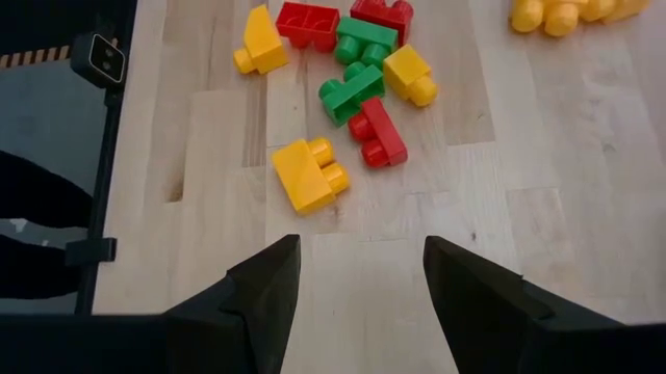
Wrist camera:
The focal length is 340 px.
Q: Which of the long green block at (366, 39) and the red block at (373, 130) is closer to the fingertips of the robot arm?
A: The red block.
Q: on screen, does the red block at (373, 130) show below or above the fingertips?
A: Above.
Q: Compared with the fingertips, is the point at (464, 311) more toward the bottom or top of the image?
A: Bottom.
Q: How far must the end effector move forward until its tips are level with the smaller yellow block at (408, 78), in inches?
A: Roughly 9.8 inches.
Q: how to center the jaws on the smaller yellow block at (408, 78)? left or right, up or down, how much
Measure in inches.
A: 2.4 inches right and 1.7 inches up.
